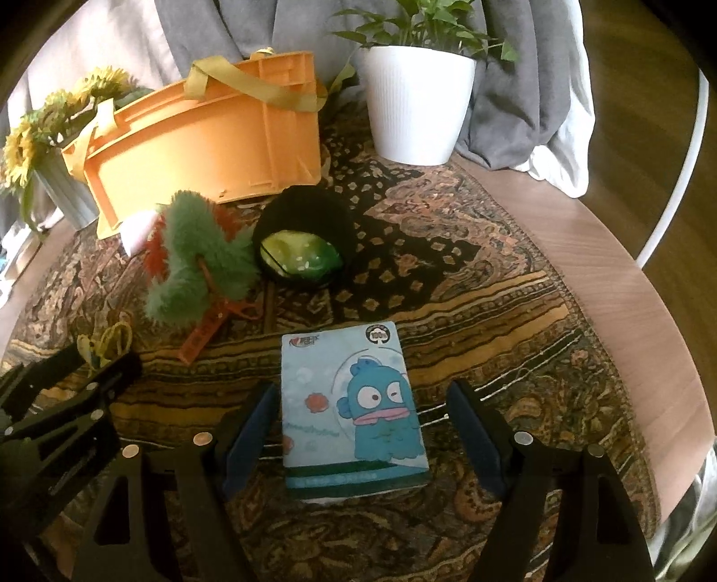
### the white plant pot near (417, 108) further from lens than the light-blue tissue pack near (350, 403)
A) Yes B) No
A

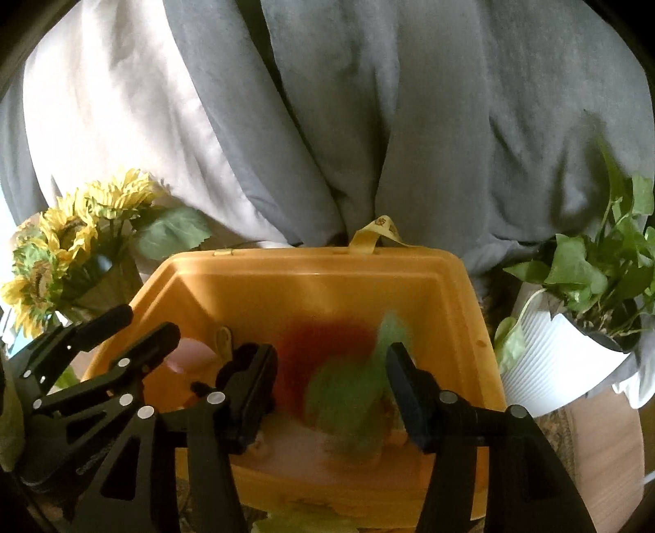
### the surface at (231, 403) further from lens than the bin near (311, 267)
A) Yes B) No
B

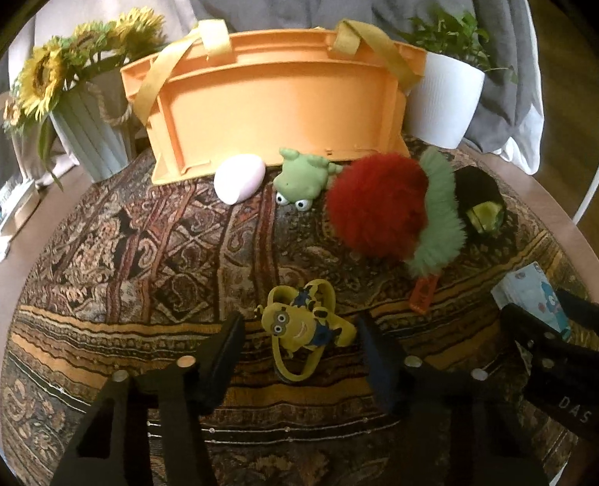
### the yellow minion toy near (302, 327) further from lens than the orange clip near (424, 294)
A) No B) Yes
A

